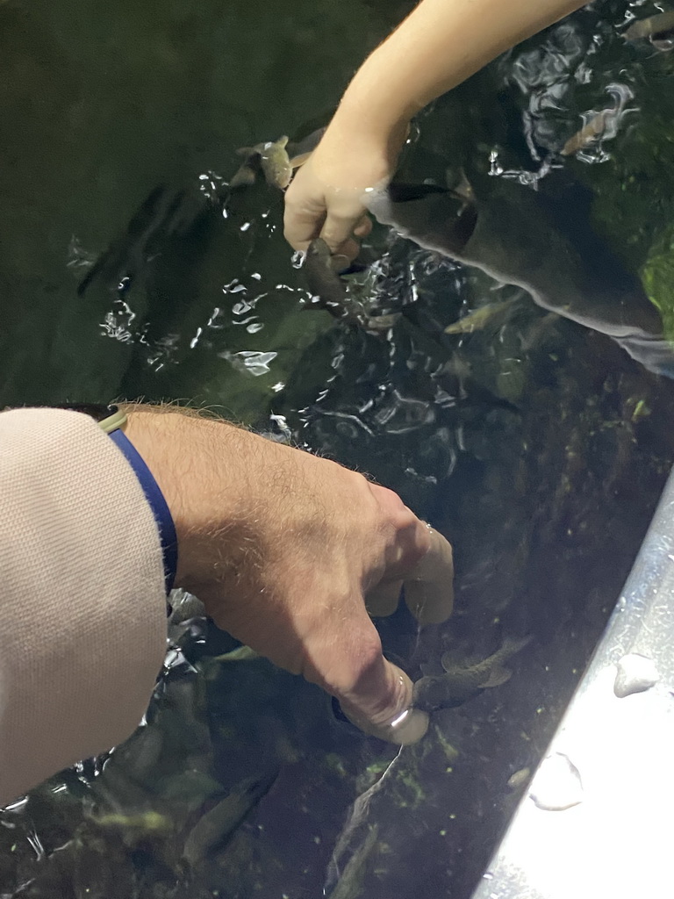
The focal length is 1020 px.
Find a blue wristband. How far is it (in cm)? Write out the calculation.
Position in the image: (154, 506)
Edges: (120, 427), (173, 586)
Size in pixels = √((173 − 120)² + (586 − 427)²) = 168 px
Actual size ≈ 5.8 cm
Depth = focal length × actual size / size in pixels = 1020 × 5.8 / 168 = 35.2 cm
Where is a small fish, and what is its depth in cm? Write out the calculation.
Position in the image: (465, 678)
Edges: (414, 703), (530, 639)
Size in pixels = √((530 − 414)² + (703 − 639)²) = 132 px
Actual size ≈ 6.3 cm
Depth = focal length × actual size / size in pixels = 1020 × 6.3 / 132 = 48.7 cm
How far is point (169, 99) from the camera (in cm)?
51.7
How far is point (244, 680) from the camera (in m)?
0.48
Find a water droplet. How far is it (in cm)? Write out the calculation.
Position in the image: (556, 784)
Edges: (552, 811), (562, 752)
Size in pixels = √((562 − 552)² + (811 − 752)²) = 60 px
Actual size ≈ 2.7 cm
Depth = focal length × actual size / size in pixels = 1020 × 2.7 / 60 = 45.9 cm
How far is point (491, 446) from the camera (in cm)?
50.8
